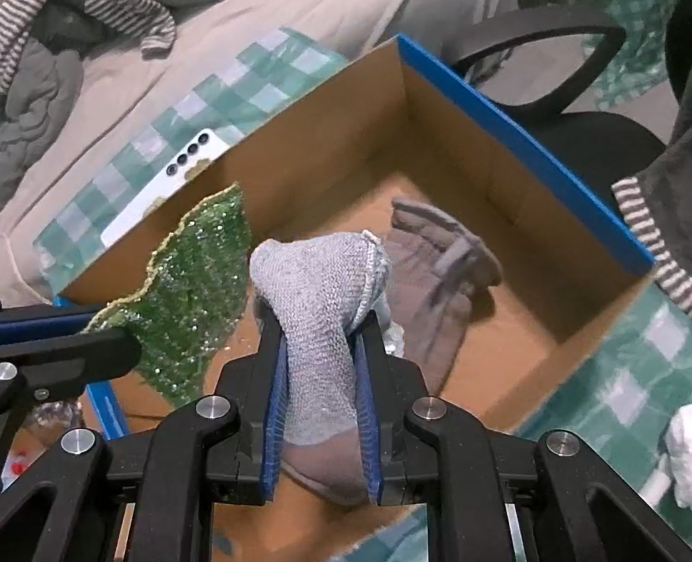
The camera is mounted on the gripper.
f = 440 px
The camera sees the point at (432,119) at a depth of 31.2 cm.
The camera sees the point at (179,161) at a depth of 40.2 cm.
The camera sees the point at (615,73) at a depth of 108.1 cm.
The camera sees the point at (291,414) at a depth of 11.2 cm.
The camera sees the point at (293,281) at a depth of 11.4 cm.
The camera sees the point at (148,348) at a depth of 14.2 cm.
